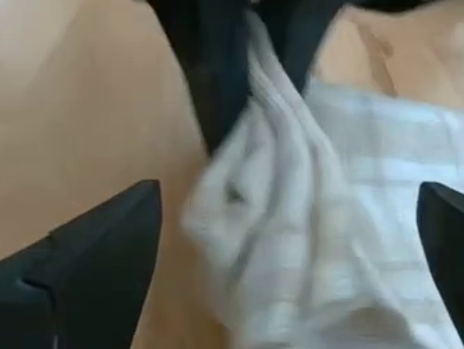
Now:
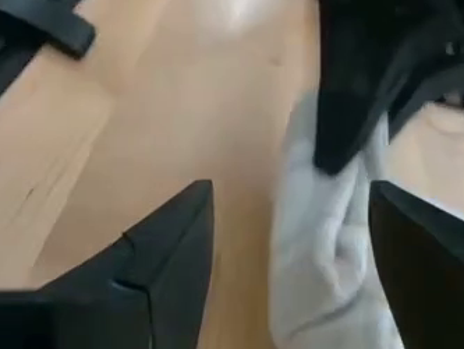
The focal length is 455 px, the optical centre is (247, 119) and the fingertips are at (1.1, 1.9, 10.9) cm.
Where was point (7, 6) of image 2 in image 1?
out of view
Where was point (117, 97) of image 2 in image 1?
[3, 124]
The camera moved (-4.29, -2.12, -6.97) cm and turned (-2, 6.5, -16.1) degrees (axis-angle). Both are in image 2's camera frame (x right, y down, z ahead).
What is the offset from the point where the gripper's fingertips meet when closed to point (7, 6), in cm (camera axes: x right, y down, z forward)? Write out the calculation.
Match in image 1: out of view, so can't triangulate
Depth by eye ≈ 22.2 cm
Right of the camera = (x - centre x) * depth / focal length = (7 - 247) * 22.2 / 455 = -11.7 cm
Down from the camera = (y - centre y) * depth / focal length = (6 - 119) * 22.2 / 455 = -5.5 cm
From the fingertips = (right, down, depth) - fingertips = (-11.7, -5.5, 22.2) - (1.1, 1.9, 10.9) = (-12.8, -7.4, 11.3) cm
Would closing now pinch that exact spot? no
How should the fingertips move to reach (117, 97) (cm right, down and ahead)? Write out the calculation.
Match in image 1: (3, 124)
Lens distortion: small
With the camera's turn undone = (3, 124) rotated by (2, -6.5, 16.1) degrees = (-57, 28)
Shift in x = -57 - 117 = -174 px
Pixels from centre = -57 - 247 = -304 px
Depth = (focal length * move right - pixels from centre * move ahead) / shift = (455 * (-4.29) - (-304) * (-6.97)) / (-174) = (-1951.95 - 2118.88) / (-174) = -4070.83 / (-174) = 23.4 cm
Right of the camera = (x - centre x) * depth / focal length = (117 - 247) * 23.4 / 455 = -6.7 cm
Down from the camera = (y - centre y) * depth / focal length = (97 - 119) * 23.4 / 455 = -1.1 cm
From the fingertips = (right, down, depth) - fingertips = (-6.7, -1.1, 23.4) - (1.1, 1.9, 10.9) = (-7.8, -3.0, 12.5) cm
Would closing now pinch that exact spot? no
